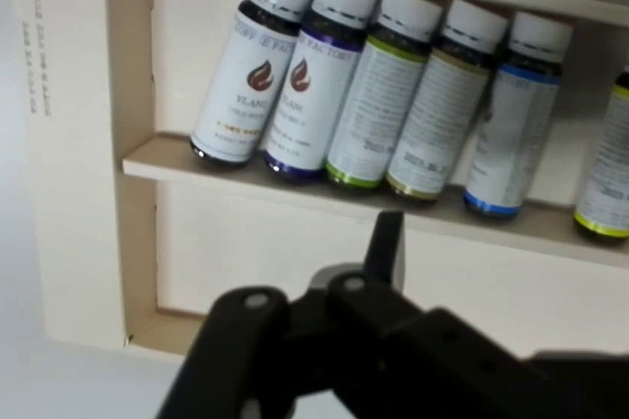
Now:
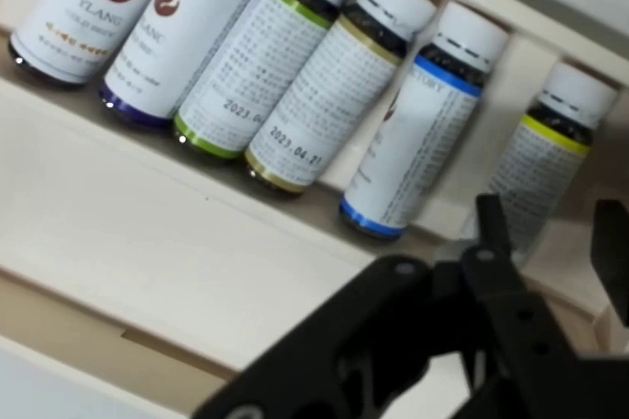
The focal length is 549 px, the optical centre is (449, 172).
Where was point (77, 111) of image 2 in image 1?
[251, 182]
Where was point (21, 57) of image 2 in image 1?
[203, 152]
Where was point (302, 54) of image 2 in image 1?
[411, 89]
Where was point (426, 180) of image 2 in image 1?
[531, 162]
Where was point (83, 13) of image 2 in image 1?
[241, 106]
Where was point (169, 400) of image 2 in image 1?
hidden
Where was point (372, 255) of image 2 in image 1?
[506, 232]
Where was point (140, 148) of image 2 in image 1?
[307, 196]
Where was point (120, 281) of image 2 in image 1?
hidden
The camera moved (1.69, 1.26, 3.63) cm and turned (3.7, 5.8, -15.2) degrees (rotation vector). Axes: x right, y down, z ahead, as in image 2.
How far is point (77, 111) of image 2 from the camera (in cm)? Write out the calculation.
In image 1: (251, 182)
Lens distortion: small
Without the rotation = (251, 182) rotated by (-3.7, -5.8, 15.2) degrees = (186, 156)
Parallax in x = 186 − 77 = 109 px
Pixels from centre = 186 − 449 = -263 px
Depth = (focal length × move right − pixels from centre × move ahead) ÷ parallax = (549 × 1.69 − (-263) × 3.63) ÷ 109 = (927.81 − (-954.69)) ÷ 109 = 1882.5 ÷ 109 = 17.3 cm
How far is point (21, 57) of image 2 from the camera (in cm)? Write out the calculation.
In image 1: (203, 152)
Lens distortion: small
Without the rotation = (203, 152) rotated by (-3.7, -5.8, 15.2) degrees = (145, 113)
Parallax in x = 145 − 21 = 124 px
Pixels from centre = 145 − 449 = -304 px
Depth = (focal length × move right − pixels from centre × move ahead) ÷ parallax = (549 × 1.69 − (-304) × 3.63) ÷ 124 = (927.81 − (-1103.52)) ÷ 124 = 2031.33 ÷ 124 = 16.4 cm
